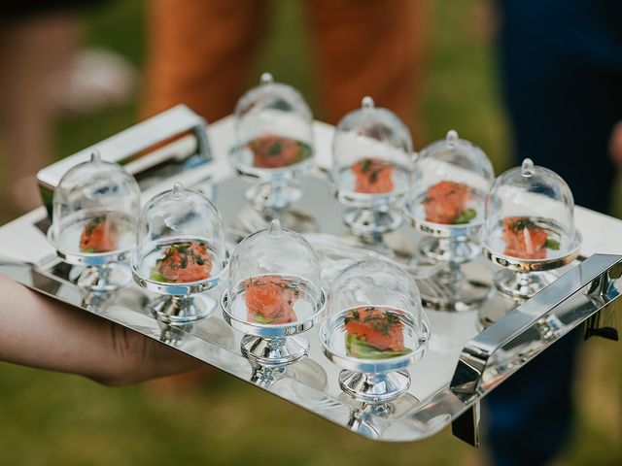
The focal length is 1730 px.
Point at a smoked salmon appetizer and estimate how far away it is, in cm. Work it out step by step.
Position in the image: (374, 334)
Edge pixels: (345, 325), (410, 350)
Size in the image = sqrt((410 - 345)^2 + (350 - 325)^2) = 70 px
Physical size ≈ 4.3 cm
Distance = focal length * physical size / size in the image = 1730 * 4.3 / 70 = 106.3 cm
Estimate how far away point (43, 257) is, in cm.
120.2
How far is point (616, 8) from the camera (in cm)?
155.4
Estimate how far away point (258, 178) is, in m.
1.28
